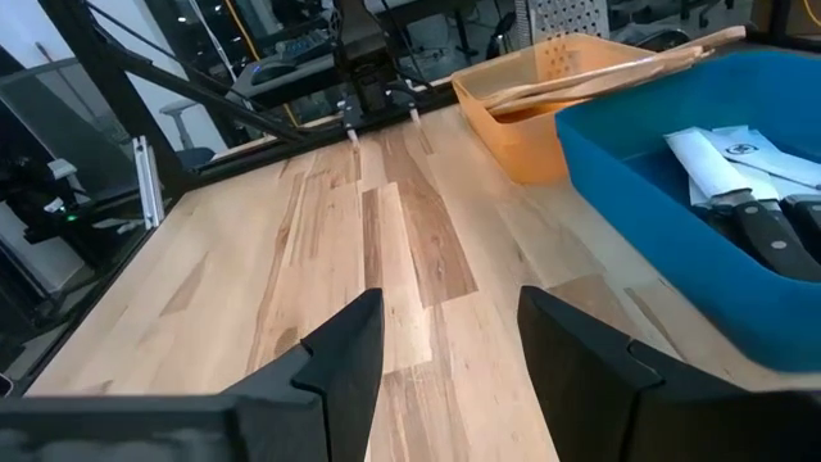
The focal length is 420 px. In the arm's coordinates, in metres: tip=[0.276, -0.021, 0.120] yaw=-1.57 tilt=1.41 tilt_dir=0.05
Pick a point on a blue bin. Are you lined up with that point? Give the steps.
Blue bin: pixel (751, 89)
Spot straight below the gripper: below the picture
Error right in the picture ≈ 0.266 m
Error up in the picture ≈ 0.289 m
Picture right, in the arm's axes = (cos(yaw), sin(yaw)) = (cos(-1.57), sin(-1.57)) = (0.001, -1.000)
Picture up, in the arm's axes = (-sin(yaw), cos(yaw)) = (1.000, 0.001)
Move = error right * picture right + error up * picture up = 0.266 * (0.001, -1.000) + 0.289 * (1.000, 0.001) = (0.289, -0.266) m
Goal = tip + move = (0.276, -0.021) + (0.289, -0.266) = (0.565, -0.287) m
Length of the move = sqrt(0.289^2 + (-0.266)^2) = 0.393 m
Lined up (within 0.02 m)? 0.393 >= 0.02, so no
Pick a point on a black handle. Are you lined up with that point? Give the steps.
Black handle: pixel (776, 249)
Spot straight below the gripper: below the picture
Error right in the picture ≈ 0.163 m
Error up in the picture ≈ 0.105 m
Picture right, in the arm's axes = (cos(yaw), sin(yaw)) = (cos(-1.57), sin(-1.57)) = (0.001, -1.000)
Picture up, in the arm's axes = (-sin(yaw), cos(yaw)) = (1.000, 0.001)
Move = error right * picture right + error up * picture up = 0.163 * (0.001, -1.000) + 0.105 * (1.000, 0.001) = (0.105, -0.163) m
Goal = tip + move = (0.276, -0.021) + (0.105, -0.163) = (0.381, -0.184) m
Length of the move = sqrt(0.105^2 + (-0.163)^2) = 0.194 m
Lined up (within 0.02 m)? 0.194 >= 0.02, so no
